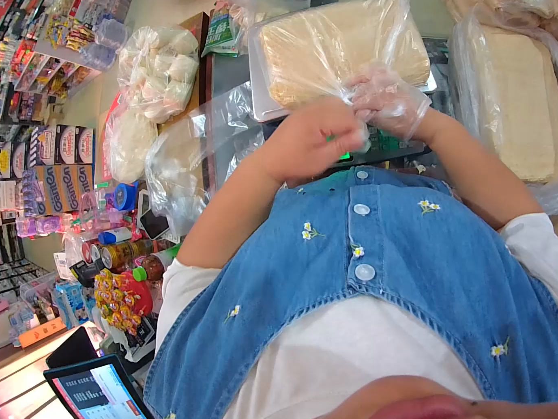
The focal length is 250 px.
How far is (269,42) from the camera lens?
0.359 meters

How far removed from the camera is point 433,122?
10.36 inches

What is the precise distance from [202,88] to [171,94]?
0.103 m

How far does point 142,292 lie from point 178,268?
291 millimetres

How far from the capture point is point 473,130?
353 millimetres

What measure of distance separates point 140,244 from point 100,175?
0.384 meters

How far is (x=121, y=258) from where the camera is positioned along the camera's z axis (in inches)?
22.86

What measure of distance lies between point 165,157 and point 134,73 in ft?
0.831

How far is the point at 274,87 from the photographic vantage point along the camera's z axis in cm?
38.9

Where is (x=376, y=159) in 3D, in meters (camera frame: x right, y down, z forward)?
(0.196, -0.101, 0.469)

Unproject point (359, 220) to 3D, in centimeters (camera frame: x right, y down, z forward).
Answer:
(8.1, 1.2, 24.4)

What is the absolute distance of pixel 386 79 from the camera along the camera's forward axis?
0.285m

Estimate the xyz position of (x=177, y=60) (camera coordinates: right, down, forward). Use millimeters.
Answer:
(-262, -360, 496)

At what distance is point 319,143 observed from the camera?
0.826ft

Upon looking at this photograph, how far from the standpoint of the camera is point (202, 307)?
22.3cm

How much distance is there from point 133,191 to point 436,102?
860 mm

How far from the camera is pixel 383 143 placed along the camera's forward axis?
440 millimetres
